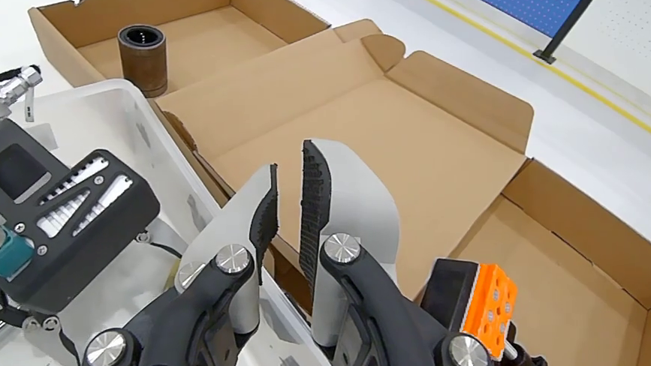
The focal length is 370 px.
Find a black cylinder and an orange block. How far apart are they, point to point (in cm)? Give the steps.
Black cylinder: at (141, 45), depth ≈ 40.3 cm
Orange block: at (489, 311), depth ≈ 24.2 cm
Offset in the image plane ≈ 38.4 cm
Depth offset = 40.3 − 24.2 = 16.1 cm
Total distance = √(offset in the image plane² + depth offset²) = √(38.4² + 16.1²) = 41.6 cm
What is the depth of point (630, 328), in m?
0.36
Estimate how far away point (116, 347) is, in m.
0.07
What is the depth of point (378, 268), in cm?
8.6
